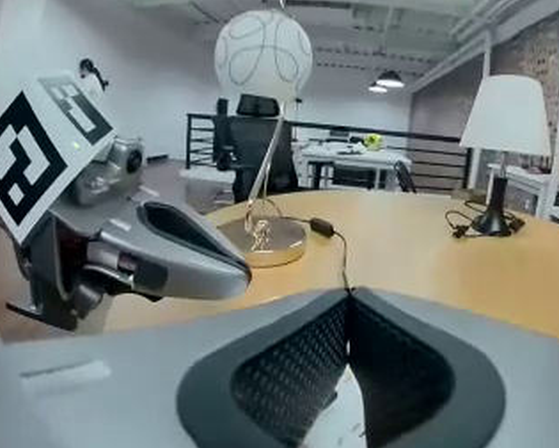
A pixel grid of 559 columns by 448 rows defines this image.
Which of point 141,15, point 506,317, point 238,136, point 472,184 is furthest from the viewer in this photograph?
point 141,15

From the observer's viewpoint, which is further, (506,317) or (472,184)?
(472,184)

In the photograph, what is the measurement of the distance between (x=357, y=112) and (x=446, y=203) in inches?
182.58

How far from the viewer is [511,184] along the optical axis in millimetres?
1467

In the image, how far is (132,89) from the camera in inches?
152.31

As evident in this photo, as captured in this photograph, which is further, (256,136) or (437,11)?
(437,11)

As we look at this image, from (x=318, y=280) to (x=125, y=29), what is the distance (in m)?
4.872

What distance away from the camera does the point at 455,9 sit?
192.5 centimetres

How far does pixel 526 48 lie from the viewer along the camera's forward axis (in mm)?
1495

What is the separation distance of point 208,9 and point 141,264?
5.281m

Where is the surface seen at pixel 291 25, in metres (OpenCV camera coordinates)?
(0.003, -0.233, 0.266)

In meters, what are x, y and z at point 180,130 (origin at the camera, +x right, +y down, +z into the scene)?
(-1.923, -1.653, 4.884)

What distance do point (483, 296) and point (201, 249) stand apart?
1.126 feet

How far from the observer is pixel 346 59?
4.239 meters

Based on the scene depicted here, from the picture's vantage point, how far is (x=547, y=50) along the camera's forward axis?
121.3 centimetres

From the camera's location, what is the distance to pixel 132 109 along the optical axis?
3.977m

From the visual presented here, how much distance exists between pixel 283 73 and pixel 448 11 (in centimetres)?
331.7

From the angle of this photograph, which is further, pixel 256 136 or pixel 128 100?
pixel 128 100

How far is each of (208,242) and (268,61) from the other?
204 millimetres

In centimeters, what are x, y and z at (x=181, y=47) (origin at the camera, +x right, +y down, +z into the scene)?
(-201.2, -313.2, 437.3)

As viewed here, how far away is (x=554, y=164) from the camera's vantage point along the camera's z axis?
938 mm

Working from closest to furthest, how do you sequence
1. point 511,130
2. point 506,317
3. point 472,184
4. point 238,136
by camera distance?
point 506,317, point 511,130, point 238,136, point 472,184

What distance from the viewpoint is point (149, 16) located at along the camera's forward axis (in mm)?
3597
